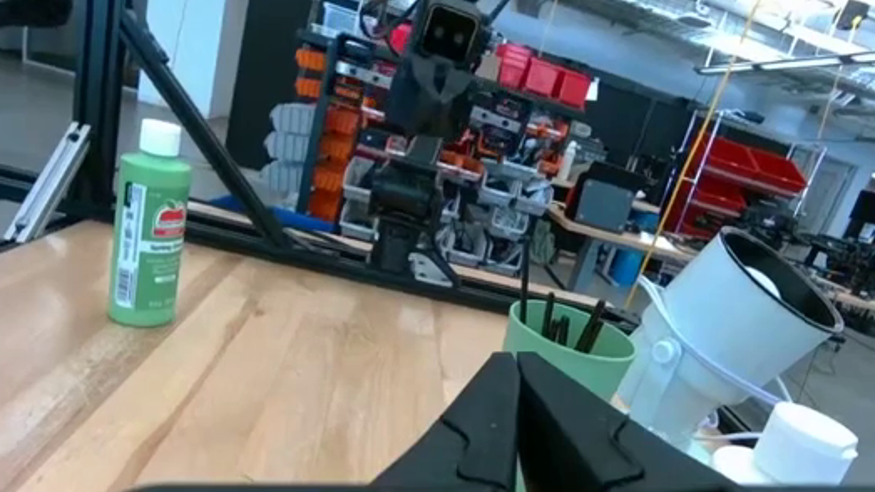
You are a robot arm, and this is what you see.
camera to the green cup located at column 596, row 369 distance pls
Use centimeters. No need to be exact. 32
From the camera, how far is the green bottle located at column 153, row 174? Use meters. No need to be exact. 0.39
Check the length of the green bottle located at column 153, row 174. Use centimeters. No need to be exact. 16
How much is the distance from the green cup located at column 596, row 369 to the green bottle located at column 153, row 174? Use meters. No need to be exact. 0.34
